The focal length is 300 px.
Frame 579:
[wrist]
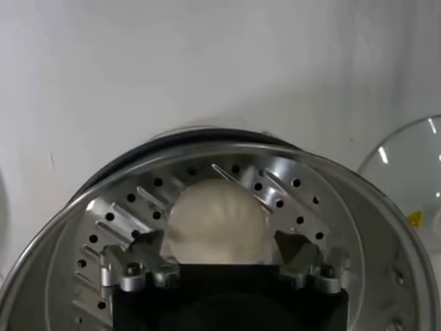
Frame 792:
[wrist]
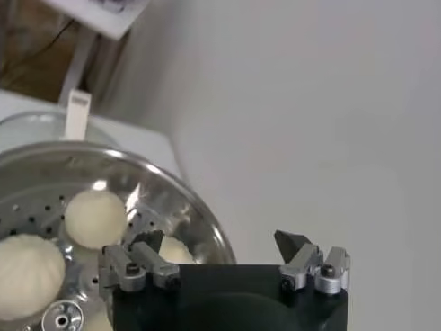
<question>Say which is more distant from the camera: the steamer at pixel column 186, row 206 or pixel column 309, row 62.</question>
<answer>pixel column 309, row 62</answer>
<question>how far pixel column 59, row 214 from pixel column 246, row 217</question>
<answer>approximately 15.2 inches</answer>
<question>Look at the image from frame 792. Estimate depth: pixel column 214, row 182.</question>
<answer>approximately 29.5 inches</answer>
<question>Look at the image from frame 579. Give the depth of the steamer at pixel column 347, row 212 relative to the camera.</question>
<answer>approximately 10.4 inches</answer>
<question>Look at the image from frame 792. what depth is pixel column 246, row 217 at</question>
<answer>approximately 25.1 inches</answer>
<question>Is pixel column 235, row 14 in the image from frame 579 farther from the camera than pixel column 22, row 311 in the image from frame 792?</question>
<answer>yes</answer>
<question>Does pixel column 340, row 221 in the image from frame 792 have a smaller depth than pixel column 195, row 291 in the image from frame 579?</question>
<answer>no</answer>
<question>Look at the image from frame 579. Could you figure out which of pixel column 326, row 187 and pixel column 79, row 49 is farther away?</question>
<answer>pixel column 79, row 49</answer>
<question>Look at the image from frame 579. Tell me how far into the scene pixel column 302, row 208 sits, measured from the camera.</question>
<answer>approximately 10.2 inches</answer>
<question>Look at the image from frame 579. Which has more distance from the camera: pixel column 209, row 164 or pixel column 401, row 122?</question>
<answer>pixel column 401, row 122</answer>
